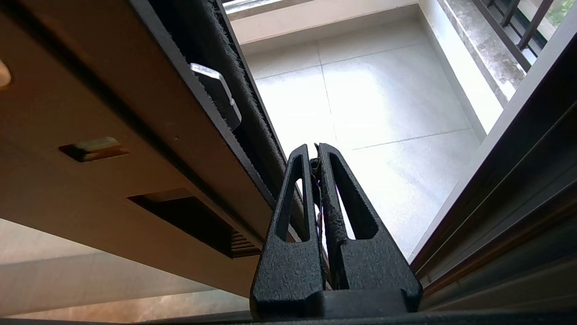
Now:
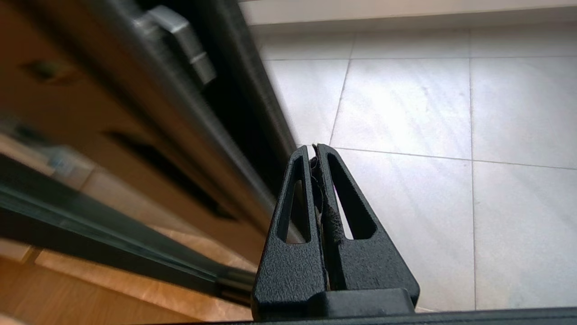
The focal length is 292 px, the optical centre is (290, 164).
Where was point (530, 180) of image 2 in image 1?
[385, 156]
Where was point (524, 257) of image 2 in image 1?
[393, 221]
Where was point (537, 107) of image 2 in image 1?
[377, 95]
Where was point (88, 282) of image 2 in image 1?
out of view
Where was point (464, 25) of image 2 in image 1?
[311, 39]
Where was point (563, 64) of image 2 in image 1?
[387, 58]
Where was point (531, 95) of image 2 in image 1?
[371, 87]
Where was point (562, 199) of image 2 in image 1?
[409, 165]
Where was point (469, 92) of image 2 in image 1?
[327, 95]
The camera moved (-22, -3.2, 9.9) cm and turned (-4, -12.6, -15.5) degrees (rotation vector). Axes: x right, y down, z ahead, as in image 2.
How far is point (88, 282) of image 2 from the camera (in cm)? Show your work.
Match in image 1: out of view, so can't triangulate
Depth ~ 135.0 cm
